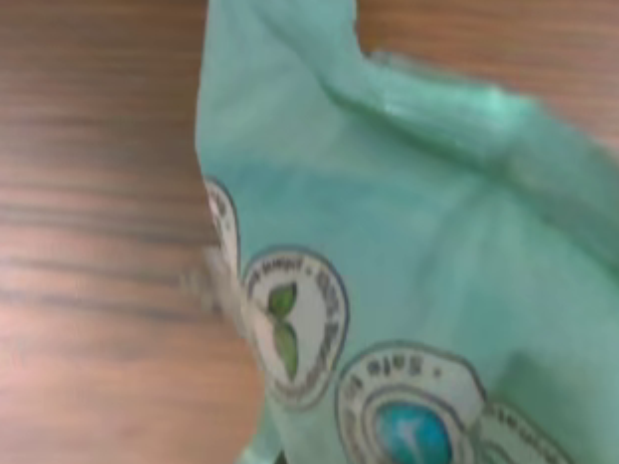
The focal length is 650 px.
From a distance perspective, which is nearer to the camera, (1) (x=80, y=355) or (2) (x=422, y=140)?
(2) (x=422, y=140)

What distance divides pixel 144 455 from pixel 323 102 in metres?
0.113

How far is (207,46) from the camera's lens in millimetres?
119

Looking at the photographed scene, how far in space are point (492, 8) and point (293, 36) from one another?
1.40 inches

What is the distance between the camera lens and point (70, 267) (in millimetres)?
150

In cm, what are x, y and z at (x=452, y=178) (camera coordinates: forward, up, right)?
(11.7, 1.0, 2.7)

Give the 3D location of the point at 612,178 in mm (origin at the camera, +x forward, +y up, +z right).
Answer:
(123, 11, 61)

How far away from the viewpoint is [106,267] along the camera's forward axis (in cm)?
14.9

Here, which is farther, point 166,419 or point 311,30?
point 166,419

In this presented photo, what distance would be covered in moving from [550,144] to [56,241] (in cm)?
10.6

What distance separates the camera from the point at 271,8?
112 millimetres

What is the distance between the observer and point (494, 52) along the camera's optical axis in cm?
11.4

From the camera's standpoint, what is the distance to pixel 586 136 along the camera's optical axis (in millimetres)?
120

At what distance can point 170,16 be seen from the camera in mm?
119

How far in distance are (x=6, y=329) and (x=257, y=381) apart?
0.196 ft

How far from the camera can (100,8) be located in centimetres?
12.0

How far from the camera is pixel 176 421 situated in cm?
17.1

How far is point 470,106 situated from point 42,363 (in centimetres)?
11.9

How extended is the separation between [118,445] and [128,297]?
1.94 inches

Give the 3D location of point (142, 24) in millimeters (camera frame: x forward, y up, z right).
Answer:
(120, 37, -30)

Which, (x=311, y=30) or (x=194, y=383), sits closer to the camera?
(x=311, y=30)
